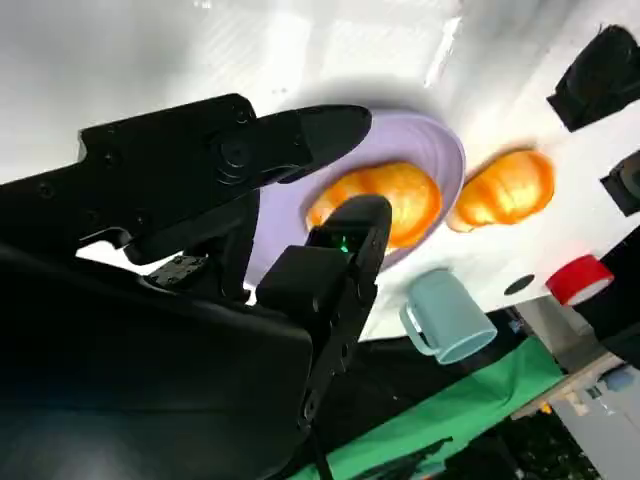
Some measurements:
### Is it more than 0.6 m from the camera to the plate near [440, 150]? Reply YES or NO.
NO.

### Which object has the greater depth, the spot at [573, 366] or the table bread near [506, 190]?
The spot at [573, 366].

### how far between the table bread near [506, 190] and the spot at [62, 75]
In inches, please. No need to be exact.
~13 in.

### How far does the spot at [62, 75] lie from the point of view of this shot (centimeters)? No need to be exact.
~18 cm.

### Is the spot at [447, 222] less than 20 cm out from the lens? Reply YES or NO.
NO.

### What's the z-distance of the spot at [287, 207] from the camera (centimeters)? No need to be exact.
~29 cm.

